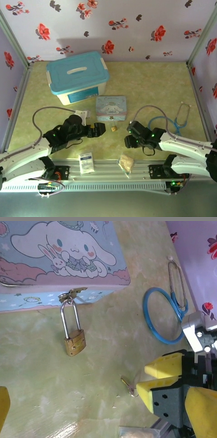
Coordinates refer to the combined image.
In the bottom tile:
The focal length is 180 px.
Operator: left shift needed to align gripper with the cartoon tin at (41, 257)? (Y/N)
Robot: Y
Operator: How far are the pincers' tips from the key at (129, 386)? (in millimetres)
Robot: Around 215 mm to the key at (129, 386).
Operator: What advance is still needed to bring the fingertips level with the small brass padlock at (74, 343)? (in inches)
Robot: 4.6 in from the fingertips.
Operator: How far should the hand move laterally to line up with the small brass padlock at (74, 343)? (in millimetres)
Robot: Close to 29 mm to the left.
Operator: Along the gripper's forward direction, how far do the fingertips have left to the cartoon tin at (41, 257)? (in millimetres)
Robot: About 96 mm along the axis.
